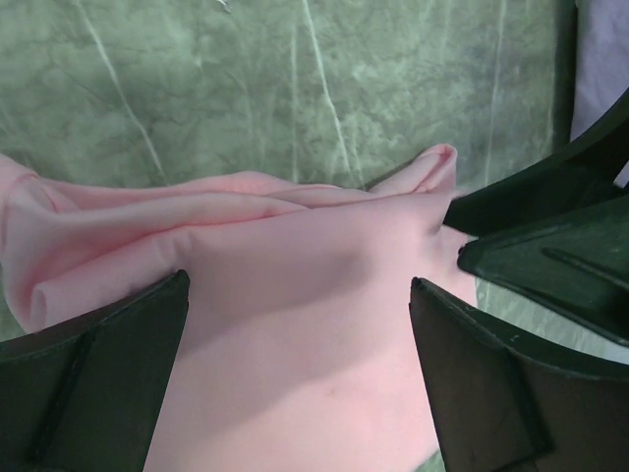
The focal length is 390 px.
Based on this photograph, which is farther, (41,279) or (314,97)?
(314,97)

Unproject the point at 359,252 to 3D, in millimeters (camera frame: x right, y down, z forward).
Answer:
(22, 7, 184)

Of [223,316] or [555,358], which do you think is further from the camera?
[223,316]

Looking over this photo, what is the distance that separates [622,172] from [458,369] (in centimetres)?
17.7

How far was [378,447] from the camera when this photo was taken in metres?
0.23

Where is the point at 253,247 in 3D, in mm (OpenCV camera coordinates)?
(-25, 4, 159)

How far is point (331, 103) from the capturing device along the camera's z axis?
20.4cm

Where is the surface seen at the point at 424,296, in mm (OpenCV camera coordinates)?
(38, 20, 130)

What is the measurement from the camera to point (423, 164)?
0.24 m

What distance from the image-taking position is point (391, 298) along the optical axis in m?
0.20

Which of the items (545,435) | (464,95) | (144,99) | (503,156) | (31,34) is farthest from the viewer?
(503,156)

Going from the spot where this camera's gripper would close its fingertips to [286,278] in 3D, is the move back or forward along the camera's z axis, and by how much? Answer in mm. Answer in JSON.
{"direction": "forward", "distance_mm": 19}

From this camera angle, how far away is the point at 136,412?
107 millimetres

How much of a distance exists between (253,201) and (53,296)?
0.262ft

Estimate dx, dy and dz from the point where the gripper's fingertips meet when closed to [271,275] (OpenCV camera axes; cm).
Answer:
(-1.2, -0.2, 1.5)

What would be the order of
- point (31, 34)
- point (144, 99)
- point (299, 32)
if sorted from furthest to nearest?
point (299, 32) > point (144, 99) > point (31, 34)

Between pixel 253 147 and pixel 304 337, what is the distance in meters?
0.09

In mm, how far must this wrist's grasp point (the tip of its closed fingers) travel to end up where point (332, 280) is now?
35

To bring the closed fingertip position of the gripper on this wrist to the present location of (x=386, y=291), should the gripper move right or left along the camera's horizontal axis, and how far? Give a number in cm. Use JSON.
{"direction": "right", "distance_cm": 4.4}

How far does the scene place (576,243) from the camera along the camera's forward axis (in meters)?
0.16

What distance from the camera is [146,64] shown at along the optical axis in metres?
0.14

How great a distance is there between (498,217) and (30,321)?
0.21 metres

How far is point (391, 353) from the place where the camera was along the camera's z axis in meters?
0.22

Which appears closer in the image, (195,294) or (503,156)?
(195,294)

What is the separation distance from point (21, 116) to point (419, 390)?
0.784 feet

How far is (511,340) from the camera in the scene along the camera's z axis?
85mm

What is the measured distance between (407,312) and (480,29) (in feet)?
0.73
